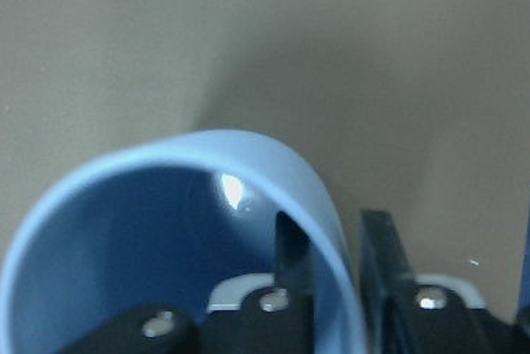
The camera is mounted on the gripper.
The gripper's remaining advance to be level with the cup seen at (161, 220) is 0.056 m.
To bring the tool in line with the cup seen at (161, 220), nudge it left.
